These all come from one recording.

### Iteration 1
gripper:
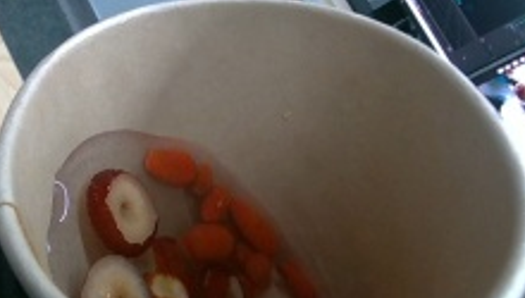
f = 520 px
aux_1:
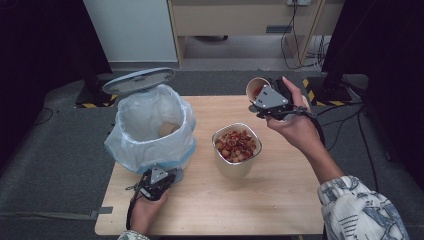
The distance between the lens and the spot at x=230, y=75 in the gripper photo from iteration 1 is 117 millimetres.
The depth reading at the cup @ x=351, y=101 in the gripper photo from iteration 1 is 109 millimetres.

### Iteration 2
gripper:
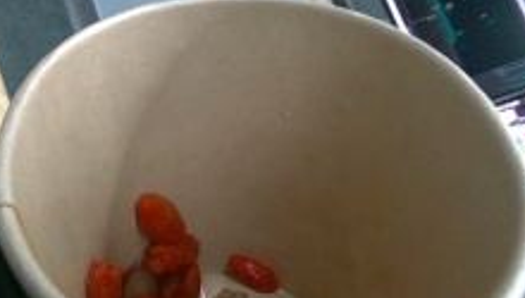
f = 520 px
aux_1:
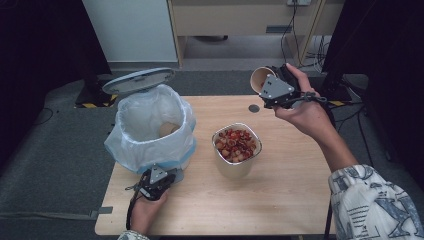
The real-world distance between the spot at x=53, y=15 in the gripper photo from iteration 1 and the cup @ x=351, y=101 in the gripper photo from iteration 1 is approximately 1647 millimetres.
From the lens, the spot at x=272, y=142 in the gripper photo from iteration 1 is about 127 millimetres away.
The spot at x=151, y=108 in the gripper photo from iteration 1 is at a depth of 113 millimetres.
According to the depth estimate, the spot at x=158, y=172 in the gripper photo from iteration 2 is 127 millimetres from the camera.
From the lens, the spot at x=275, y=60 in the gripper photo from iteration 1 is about 114 millimetres away.
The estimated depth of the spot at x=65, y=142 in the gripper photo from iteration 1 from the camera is 89 millimetres.
